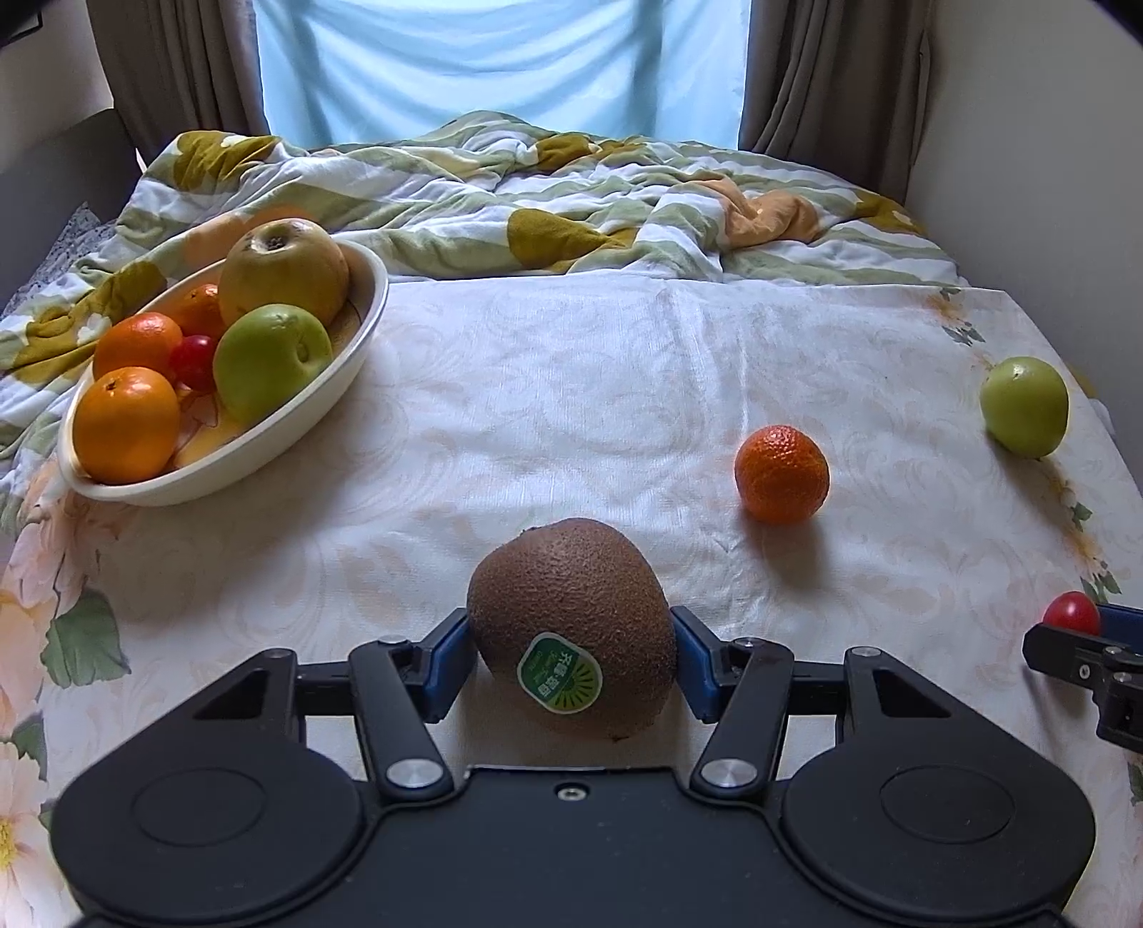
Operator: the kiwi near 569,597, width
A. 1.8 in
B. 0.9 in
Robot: A
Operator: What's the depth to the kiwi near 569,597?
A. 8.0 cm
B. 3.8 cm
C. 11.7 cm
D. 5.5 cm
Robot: C
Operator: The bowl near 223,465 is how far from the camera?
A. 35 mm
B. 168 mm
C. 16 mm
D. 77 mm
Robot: B
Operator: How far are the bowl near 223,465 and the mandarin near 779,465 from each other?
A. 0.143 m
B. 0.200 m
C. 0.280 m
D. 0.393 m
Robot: B
